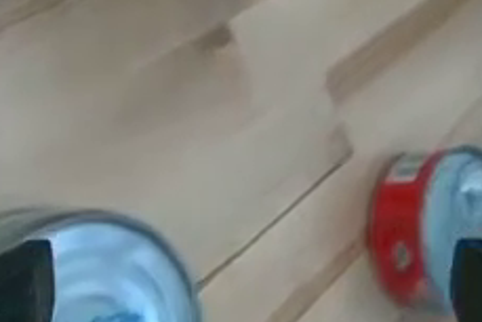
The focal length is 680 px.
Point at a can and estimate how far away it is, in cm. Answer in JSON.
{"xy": [440, 205], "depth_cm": 32.5}
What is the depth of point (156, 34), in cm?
26.4
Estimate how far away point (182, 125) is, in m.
0.268
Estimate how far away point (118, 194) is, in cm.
24.7
